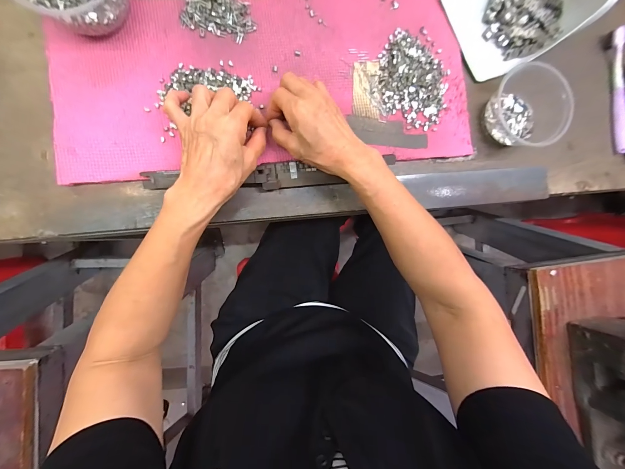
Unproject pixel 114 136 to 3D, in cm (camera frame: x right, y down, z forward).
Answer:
(-23.6, -11.7, 31.5)

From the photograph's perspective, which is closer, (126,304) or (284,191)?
(126,304)

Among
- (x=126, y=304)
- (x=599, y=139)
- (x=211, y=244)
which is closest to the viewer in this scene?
(x=126, y=304)

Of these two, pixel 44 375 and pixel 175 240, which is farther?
pixel 44 375

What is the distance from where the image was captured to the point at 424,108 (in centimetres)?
35.8

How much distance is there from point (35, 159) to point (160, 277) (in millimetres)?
220

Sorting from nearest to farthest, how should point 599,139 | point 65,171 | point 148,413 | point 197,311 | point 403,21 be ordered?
point 148,413, point 65,171, point 403,21, point 599,139, point 197,311

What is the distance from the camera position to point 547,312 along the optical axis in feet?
1.43

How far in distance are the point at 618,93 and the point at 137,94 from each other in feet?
2.25

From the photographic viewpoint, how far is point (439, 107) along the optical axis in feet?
1.19

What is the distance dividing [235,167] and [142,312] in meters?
0.18

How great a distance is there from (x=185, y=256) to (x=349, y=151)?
8.21 inches

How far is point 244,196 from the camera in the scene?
0.35m

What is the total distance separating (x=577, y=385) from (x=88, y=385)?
677mm

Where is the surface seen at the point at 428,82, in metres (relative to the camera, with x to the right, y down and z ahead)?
(0.156, -0.204, 0.354)

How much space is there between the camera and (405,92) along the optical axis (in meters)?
0.35

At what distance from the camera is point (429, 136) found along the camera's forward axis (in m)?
0.36

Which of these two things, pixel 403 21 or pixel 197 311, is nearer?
pixel 403 21

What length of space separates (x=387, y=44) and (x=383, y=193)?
22.2 cm

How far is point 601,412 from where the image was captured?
15.93 inches

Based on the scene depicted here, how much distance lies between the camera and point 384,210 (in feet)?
0.96

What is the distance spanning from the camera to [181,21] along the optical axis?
1.060 feet

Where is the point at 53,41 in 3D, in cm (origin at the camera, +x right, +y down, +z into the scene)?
(-30.3, -22.6, 30.8)
